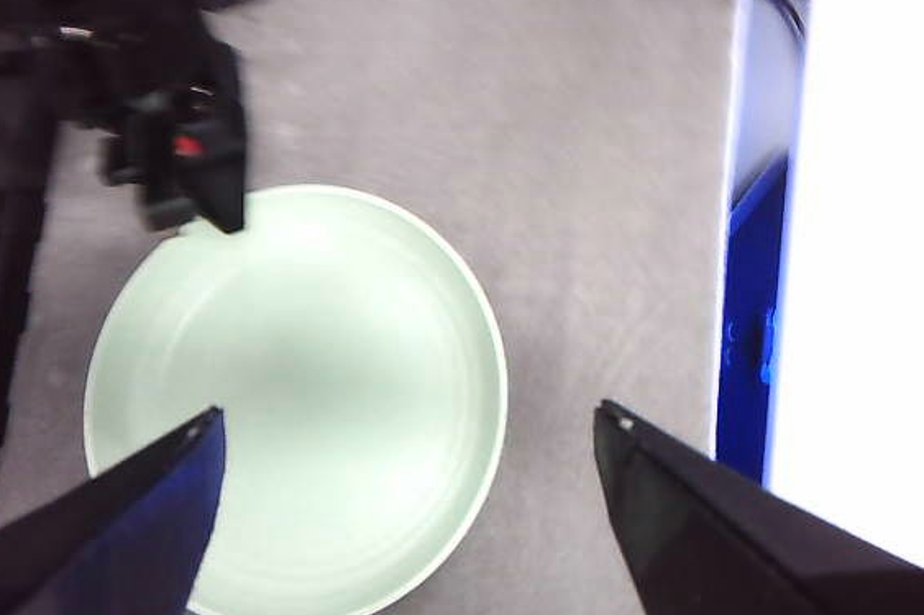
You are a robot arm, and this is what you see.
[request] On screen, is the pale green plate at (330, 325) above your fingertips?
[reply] yes
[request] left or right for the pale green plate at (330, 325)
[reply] left
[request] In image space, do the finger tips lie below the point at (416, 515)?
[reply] no
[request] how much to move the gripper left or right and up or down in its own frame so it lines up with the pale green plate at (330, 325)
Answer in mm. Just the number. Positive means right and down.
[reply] -39, 76
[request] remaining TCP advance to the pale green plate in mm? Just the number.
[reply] 214
